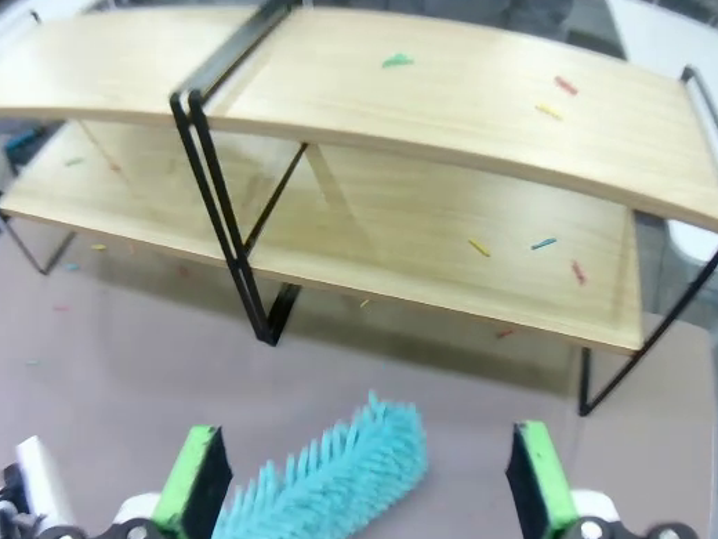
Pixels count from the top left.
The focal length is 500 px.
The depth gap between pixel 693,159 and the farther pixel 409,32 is 9.2cm.
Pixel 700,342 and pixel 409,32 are 57.1cm apart.
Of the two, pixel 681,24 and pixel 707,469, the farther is pixel 681,24.
